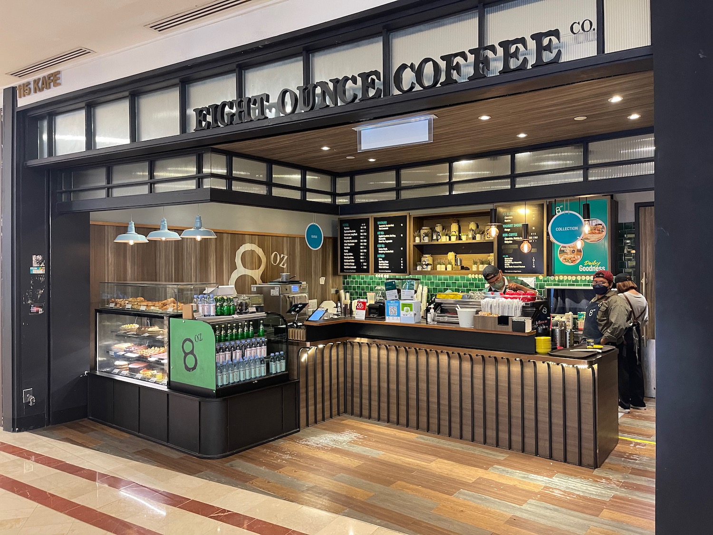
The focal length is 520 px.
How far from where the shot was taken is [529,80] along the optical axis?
3008mm

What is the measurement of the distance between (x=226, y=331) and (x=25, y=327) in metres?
2.66

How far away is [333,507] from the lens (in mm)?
4094

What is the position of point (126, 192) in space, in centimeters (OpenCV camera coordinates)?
(-263, -86, 589)

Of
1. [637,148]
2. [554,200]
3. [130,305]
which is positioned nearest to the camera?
[637,148]

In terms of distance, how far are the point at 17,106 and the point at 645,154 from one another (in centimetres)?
707

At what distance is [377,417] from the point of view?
6410mm

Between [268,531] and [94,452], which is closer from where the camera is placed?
[268,531]

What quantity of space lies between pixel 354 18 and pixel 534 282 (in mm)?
5644

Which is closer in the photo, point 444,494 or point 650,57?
point 650,57

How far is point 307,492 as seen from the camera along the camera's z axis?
4.35 metres

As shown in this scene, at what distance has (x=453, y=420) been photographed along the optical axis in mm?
5766

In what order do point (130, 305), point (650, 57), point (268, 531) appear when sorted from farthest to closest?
point (130, 305), point (268, 531), point (650, 57)

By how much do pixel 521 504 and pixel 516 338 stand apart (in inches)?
65.9

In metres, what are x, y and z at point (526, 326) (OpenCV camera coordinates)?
(1.73, 0.60, 5.25)

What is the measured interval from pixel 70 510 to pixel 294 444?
7.17 feet

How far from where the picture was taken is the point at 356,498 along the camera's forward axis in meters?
4.25

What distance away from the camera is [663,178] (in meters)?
2.54

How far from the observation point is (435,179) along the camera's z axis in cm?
697

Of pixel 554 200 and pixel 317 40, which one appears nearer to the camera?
pixel 317 40

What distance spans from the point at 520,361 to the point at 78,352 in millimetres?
5405

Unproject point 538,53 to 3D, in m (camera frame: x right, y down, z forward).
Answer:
(1.05, -1.24, 2.98)

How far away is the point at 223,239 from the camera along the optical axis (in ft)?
25.4
